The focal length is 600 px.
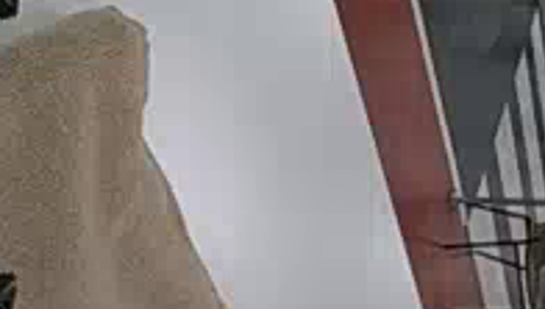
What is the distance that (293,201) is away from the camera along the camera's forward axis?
50.7 cm

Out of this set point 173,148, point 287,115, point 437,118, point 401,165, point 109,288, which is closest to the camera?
point 109,288

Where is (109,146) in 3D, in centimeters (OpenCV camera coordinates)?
(-8.5, -0.4, 30.9)

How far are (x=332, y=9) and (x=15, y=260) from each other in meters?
0.382

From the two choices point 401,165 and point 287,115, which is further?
point 401,165

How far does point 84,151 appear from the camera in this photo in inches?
11.45

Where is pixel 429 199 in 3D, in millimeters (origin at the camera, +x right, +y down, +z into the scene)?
(850, 242, 3337)

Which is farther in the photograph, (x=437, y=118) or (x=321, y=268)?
(x=437, y=118)

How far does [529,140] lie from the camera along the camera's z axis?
17.790 feet

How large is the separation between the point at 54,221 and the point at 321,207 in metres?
0.303

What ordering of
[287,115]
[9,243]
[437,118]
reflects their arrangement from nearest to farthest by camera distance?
[9,243] → [287,115] → [437,118]

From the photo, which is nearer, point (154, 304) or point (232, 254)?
point (154, 304)

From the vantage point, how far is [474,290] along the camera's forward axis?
13.107ft

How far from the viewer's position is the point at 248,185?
45.5cm

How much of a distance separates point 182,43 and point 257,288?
19.5cm

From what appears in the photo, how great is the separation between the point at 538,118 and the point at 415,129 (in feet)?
10.226

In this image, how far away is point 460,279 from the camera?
3745mm

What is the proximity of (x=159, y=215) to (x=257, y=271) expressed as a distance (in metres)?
0.142

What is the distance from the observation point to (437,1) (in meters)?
3.530

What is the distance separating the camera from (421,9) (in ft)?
10.760

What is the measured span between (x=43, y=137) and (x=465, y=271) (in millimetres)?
3890

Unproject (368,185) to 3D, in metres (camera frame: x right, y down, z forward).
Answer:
(0.097, 0.031, 0.626)

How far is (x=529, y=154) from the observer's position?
5399 millimetres
